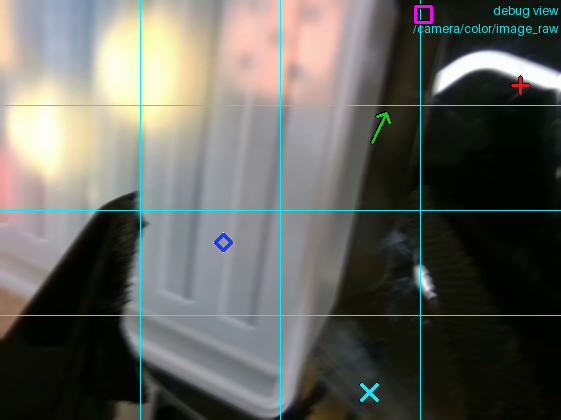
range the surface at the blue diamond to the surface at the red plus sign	0.137 meters
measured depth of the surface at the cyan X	0.246 meters
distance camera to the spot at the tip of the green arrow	0.217 meters
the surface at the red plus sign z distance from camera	0.194 meters
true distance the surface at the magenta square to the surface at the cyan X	0.185 meters
